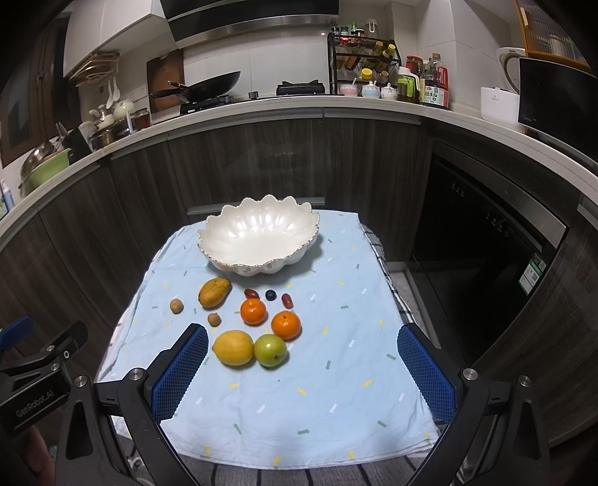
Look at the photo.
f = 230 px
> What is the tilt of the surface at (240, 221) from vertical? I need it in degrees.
44
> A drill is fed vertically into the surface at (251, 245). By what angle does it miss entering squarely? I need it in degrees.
3
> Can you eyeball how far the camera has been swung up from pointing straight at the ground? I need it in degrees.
54
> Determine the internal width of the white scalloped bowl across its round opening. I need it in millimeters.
270
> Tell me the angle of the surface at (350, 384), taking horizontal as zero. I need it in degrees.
0
